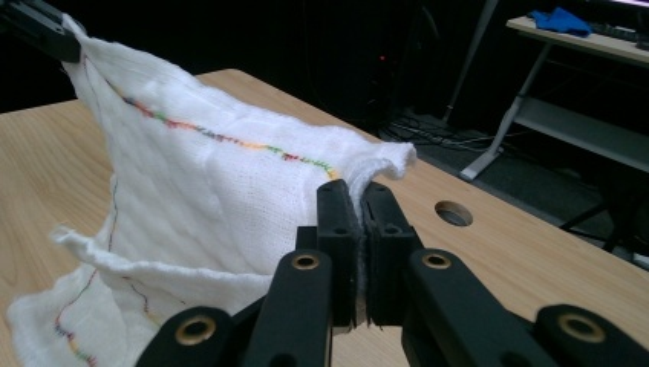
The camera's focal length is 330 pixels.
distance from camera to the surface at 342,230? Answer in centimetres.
Somewhere near 7.9cm.
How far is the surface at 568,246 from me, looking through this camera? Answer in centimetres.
Roughly 40.8cm from the viewpoint.
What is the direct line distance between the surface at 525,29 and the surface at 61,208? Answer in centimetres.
About 176.0cm apart.
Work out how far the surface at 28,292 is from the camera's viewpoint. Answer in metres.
It's about 0.266m away.
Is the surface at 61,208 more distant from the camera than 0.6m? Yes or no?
No.
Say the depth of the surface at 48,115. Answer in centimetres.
I'd say 47.1cm.
